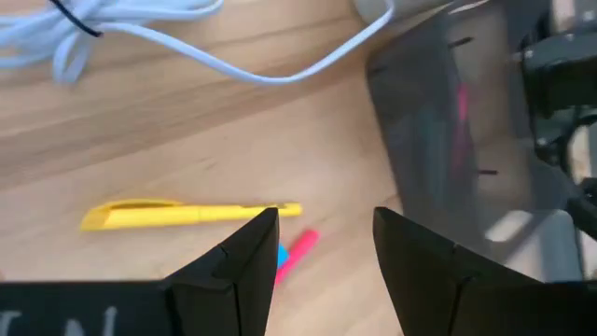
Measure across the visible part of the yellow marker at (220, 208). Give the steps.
Physical size ≈ 13.5 cm
Edges: (85, 217), (298, 204)
Size in the image = √((298 - 85)² + (217 - 204)²) = 213 px
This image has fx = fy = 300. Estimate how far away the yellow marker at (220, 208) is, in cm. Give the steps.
Distance = focal length × physical size / size in the image = 300 × 13.5 / 213 = 19.0 cm
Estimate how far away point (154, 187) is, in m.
0.19
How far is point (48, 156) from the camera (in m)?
0.16
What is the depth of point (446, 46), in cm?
18.8
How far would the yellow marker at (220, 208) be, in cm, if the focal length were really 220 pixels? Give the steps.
Distance = focal length × physical size / size in the image = 220 × 13.5 / 213 = 13.9 cm
